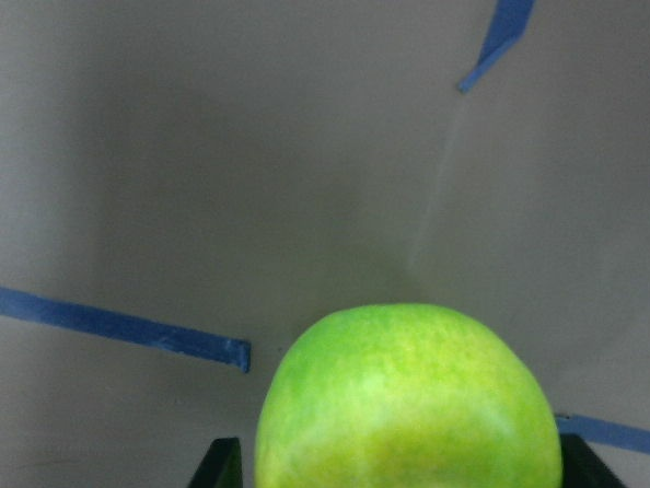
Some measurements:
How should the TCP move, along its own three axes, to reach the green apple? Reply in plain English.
Seen from the gripper's frame, the fingertips reach the green apple by moving 0.000 metres right, 0.025 metres up and 0.036 metres back.

